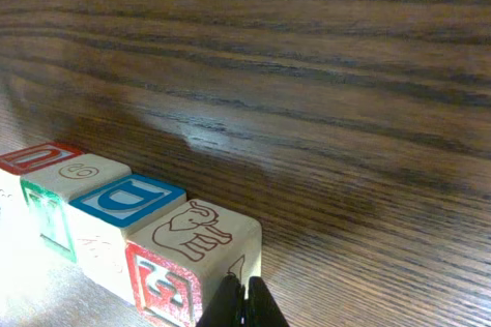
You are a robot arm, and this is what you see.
To line the gripper up with the blue-lettered cube @ (116,210), it needs to move four centimetres to the left.
The red-lettered pale wooden cube @ (197,246) is located two centimetres from the end effector's fingertips.
The axial distance from the jaws to the blue-lettered cube @ (116,210) is two centimetres.
